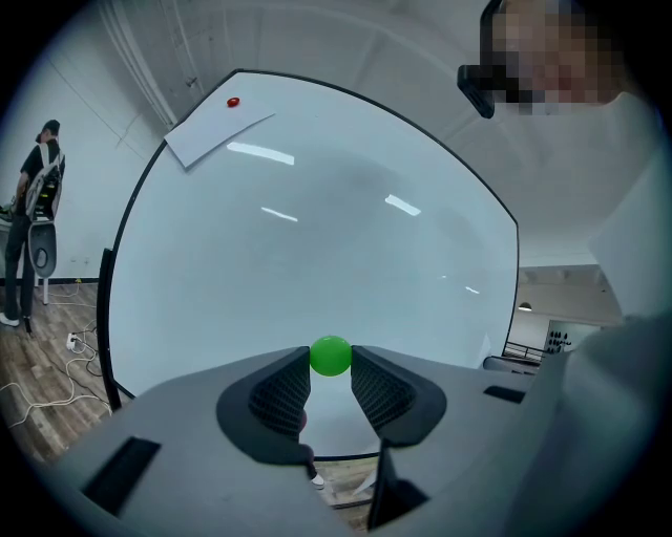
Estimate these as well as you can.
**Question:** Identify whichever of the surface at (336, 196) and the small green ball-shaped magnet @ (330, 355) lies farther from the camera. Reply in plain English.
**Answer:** Of the surface at (336, 196) and the small green ball-shaped magnet @ (330, 355), the one farther from the camera is the surface at (336, 196).

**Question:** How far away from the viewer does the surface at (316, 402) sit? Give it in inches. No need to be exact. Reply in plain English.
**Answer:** In this image, the depth of the surface at (316, 402) is roughly 9 in.

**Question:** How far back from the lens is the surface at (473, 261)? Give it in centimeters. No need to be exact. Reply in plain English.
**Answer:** The distance from the camera to the surface at (473, 261) is 33 cm.

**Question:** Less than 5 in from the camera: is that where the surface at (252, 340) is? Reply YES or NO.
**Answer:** NO

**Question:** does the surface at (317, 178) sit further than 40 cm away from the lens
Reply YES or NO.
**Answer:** NO

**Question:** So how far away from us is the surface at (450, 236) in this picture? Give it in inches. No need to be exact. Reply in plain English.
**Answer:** In camera coordinates, the surface at (450, 236) has a depth of 12 in.

